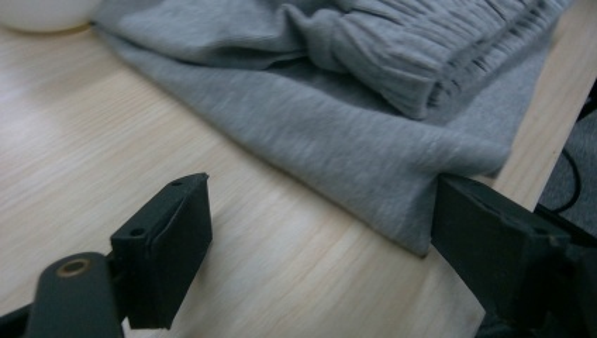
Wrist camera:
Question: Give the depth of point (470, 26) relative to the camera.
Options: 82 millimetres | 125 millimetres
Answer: 125 millimetres

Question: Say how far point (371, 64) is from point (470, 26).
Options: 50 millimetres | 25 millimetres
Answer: 50 millimetres

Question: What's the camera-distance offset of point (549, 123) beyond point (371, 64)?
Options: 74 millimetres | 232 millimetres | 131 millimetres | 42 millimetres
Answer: 42 millimetres

